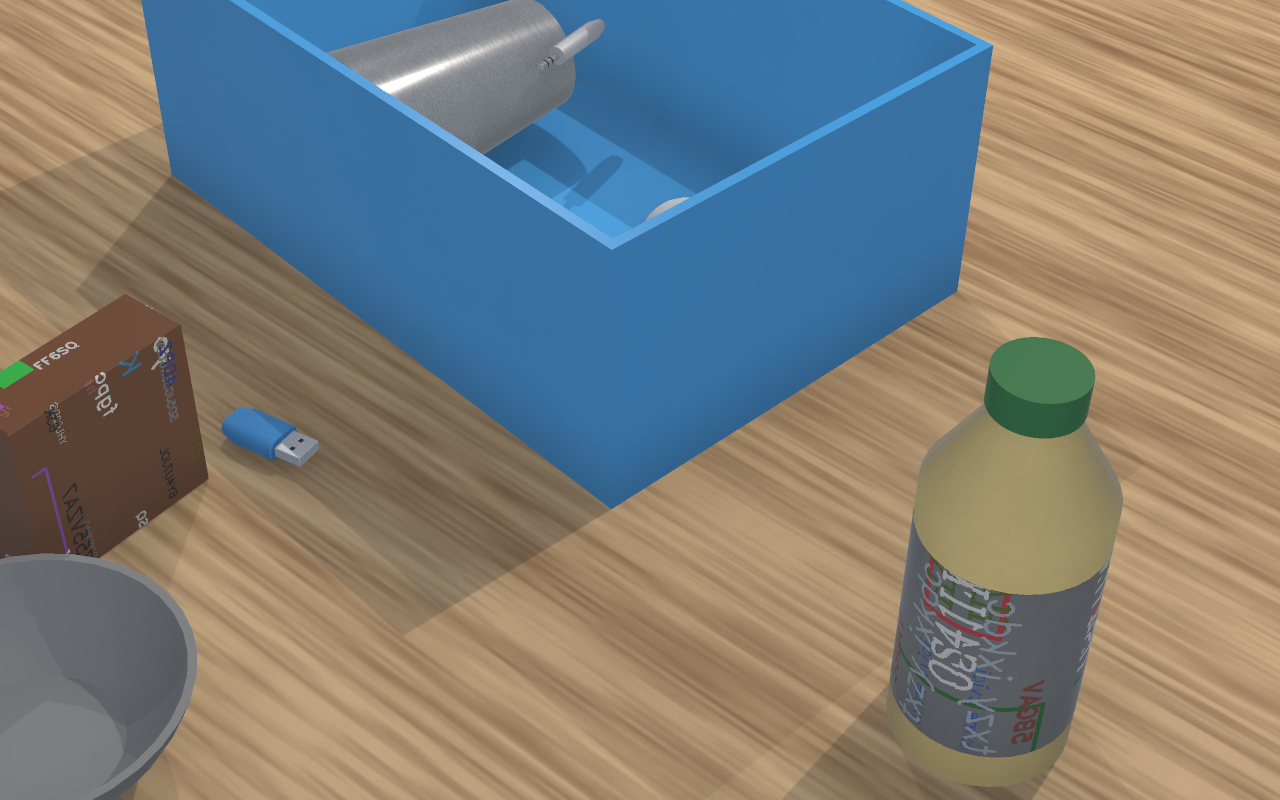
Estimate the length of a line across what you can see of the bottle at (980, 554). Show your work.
Physical size ≈ 5.9 cm
Edge pixels: (909, 538), (1104, 583)
Size in the image = √((1104 - 909)² + (583 - 538)²) = 200 px
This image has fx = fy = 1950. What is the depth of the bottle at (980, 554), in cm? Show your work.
Distance = focal length × physical size / size in the image = 1950 × 5.9 / 200 = 57.5 cm
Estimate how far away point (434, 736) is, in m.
0.646
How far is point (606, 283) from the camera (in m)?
0.663
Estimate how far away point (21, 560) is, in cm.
65.6
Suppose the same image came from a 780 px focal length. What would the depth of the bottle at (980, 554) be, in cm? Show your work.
Distance = focal length × physical size / size in the image = 780 × 5.9 / 200 = 23.0 cm
